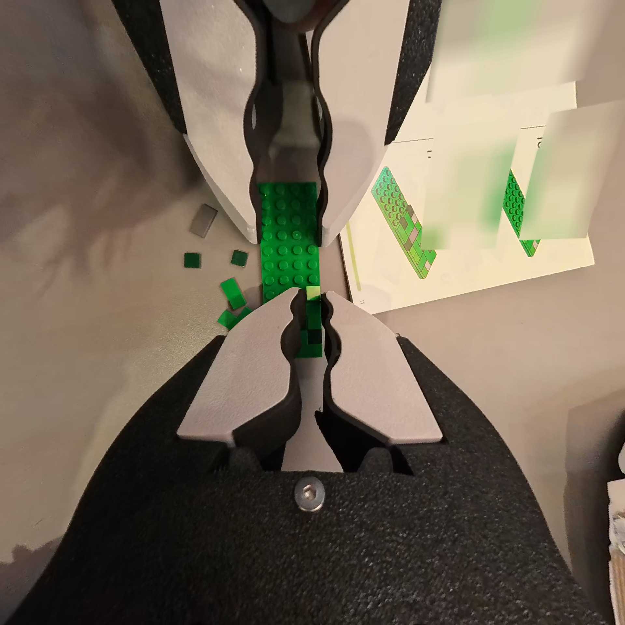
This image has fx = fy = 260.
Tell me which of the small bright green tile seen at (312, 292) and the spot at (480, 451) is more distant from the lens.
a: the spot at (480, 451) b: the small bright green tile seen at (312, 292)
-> b: the small bright green tile seen at (312, 292)
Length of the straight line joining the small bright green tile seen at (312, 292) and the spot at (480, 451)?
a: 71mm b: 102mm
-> b: 102mm
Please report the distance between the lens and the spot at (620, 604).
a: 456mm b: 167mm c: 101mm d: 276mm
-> b: 167mm
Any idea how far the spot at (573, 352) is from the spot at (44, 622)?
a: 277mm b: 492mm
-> a: 277mm
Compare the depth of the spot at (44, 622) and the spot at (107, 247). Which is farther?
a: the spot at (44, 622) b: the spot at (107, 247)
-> b: the spot at (107, 247)
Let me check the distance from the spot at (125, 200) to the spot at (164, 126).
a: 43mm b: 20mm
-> a: 43mm
